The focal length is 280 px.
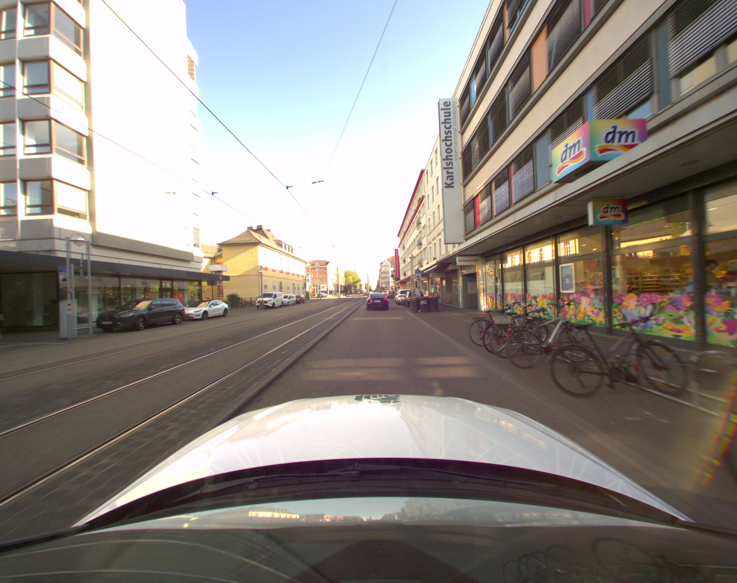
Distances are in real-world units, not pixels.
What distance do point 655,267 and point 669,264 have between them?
2.35ft

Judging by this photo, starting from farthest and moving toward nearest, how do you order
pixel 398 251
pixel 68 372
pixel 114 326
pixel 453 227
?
pixel 398 251 → pixel 453 227 → pixel 114 326 → pixel 68 372

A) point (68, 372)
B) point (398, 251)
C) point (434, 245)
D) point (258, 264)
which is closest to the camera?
point (68, 372)

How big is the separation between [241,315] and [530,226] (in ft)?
74.1

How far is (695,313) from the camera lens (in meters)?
5.50

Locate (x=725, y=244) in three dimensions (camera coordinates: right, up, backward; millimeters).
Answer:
(12986, 1667, -10178)

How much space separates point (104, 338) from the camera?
1234cm

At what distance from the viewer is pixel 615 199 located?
6478 millimetres

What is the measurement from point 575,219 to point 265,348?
9.81 metres

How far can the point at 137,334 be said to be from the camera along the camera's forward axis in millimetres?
13007

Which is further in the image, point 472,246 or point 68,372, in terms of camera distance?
point 472,246

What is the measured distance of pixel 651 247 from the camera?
635cm

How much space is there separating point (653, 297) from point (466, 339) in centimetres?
432

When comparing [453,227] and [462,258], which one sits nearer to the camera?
[462,258]

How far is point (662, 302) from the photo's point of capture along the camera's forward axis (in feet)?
20.2

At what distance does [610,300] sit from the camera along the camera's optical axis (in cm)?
750

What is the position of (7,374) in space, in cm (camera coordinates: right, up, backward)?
(-776, -177, -584)

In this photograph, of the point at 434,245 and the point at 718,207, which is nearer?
the point at 718,207

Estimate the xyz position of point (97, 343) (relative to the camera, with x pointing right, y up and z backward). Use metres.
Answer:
(-10.52, -2.01, -10.52)

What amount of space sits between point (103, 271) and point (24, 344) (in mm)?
5912

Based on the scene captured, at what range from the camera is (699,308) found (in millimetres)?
5409

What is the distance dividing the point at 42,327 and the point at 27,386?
50.6 ft

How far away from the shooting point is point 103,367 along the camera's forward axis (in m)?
5.98
